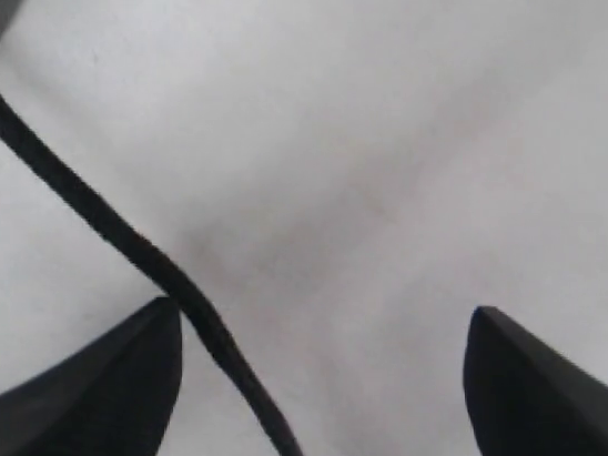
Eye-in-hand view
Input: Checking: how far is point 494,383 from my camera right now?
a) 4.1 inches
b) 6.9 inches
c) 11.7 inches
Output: a)
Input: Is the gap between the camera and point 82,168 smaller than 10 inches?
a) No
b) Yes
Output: b)
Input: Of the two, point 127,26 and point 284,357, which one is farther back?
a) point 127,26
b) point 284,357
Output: b)
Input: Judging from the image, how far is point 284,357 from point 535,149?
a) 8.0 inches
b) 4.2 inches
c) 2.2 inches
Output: b)
